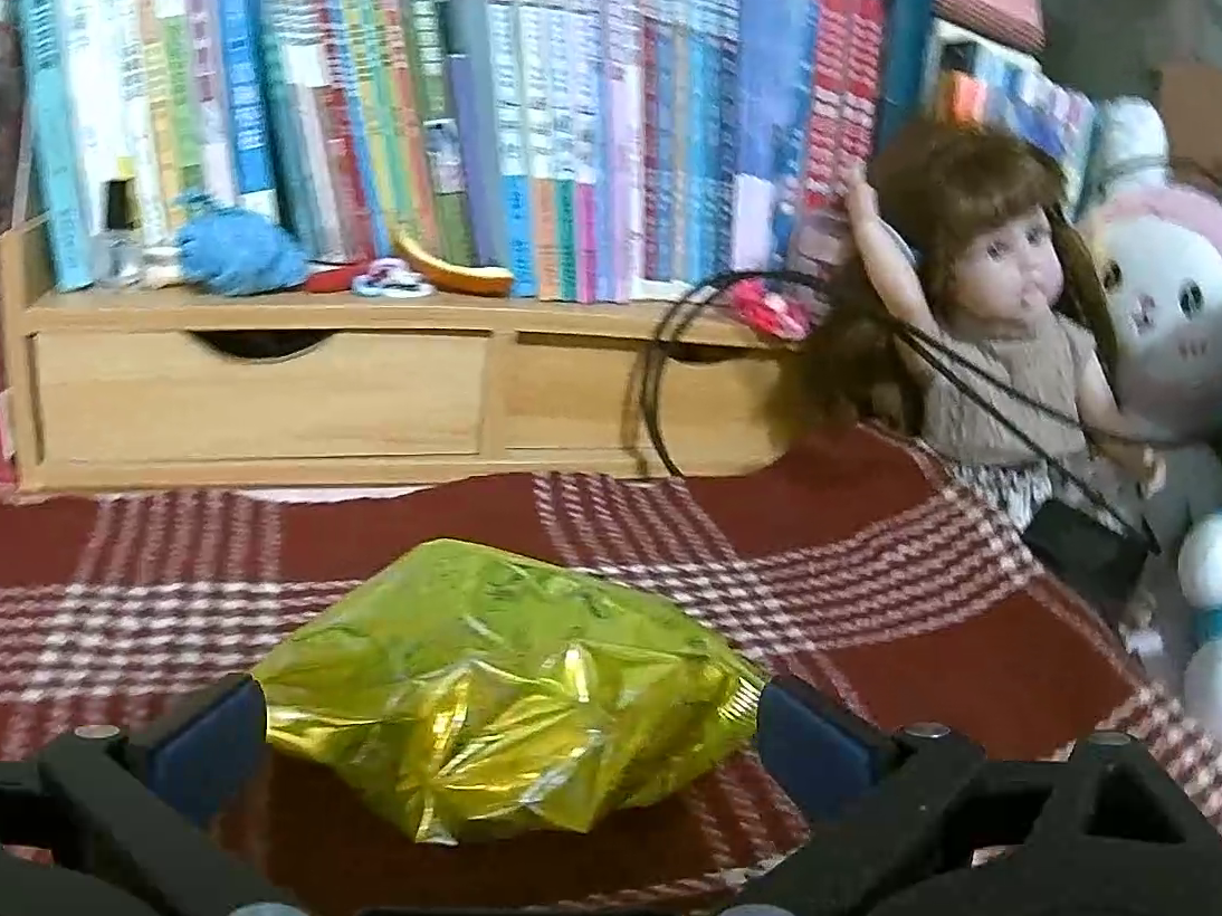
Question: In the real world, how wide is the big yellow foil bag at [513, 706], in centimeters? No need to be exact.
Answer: 13 centimeters

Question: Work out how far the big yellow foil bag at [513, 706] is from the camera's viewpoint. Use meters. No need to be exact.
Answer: 0.21 meters

